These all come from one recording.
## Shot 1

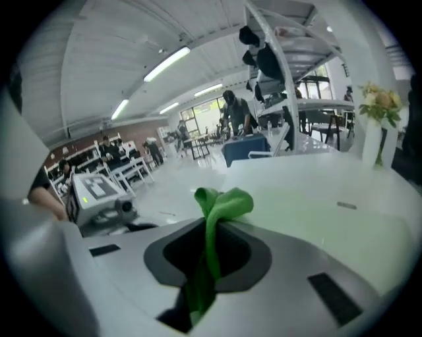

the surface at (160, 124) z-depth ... 496 cm
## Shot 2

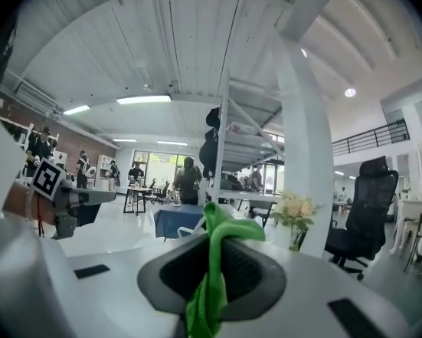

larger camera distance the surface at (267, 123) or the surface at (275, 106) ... the surface at (267, 123)
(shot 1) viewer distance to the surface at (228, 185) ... 32 cm
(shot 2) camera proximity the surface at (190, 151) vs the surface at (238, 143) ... the surface at (238, 143)
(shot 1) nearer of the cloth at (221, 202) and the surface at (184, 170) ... the cloth at (221, 202)
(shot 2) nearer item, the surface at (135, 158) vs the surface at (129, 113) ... the surface at (129, 113)
